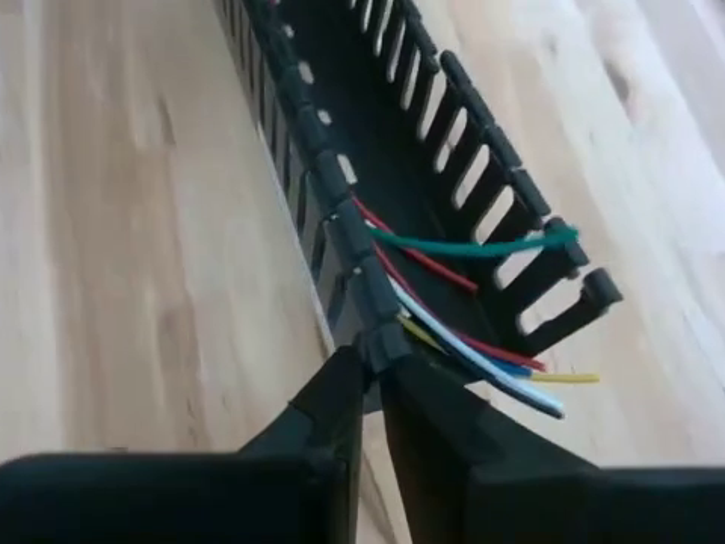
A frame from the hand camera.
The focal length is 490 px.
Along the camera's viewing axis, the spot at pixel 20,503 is 33 millimeters out.
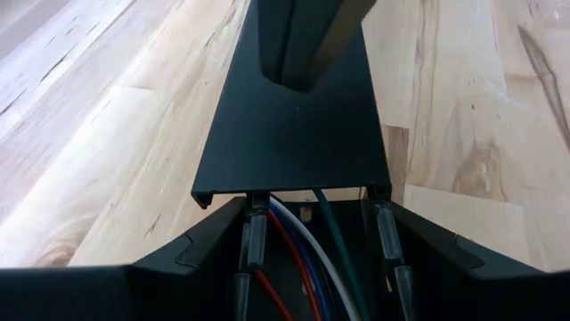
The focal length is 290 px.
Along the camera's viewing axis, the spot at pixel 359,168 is 85 millimeters out.
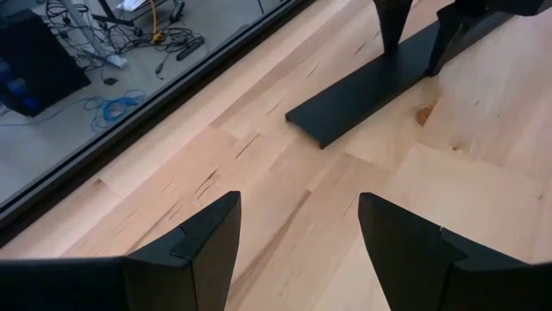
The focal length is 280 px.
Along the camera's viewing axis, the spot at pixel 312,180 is 195 millimeters out.
